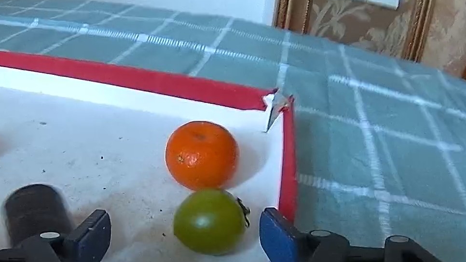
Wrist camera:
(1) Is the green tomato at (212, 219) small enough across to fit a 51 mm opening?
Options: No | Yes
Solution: Yes
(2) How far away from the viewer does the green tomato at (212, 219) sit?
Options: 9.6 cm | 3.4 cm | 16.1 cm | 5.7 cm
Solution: 16.1 cm
